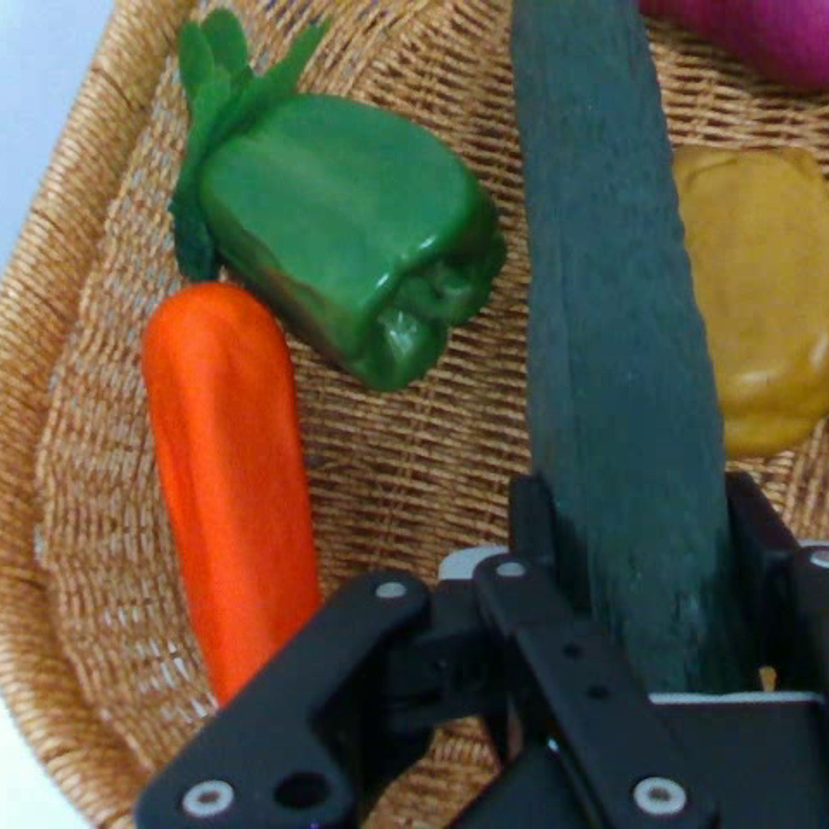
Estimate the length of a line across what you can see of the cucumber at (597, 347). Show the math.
True size ~ 3.3 cm
Edge pixels: (529, 357), (703, 334)
Size in the image = sqrt((703 - 529)**2 + (357 - 334)**2) = 176 px
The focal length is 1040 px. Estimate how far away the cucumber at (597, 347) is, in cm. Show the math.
Distance from the camera = focal length * true size / size in the image = 1040 * 3.3 / 176 = 19.5 cm
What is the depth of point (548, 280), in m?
0.201
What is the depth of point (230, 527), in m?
0.269
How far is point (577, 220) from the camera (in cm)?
19.9
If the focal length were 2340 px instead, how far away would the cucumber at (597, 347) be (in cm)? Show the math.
Distance from the camera = focal length * true size / size in the image = 2340 * 3.3 / 176 = 43.9 cm
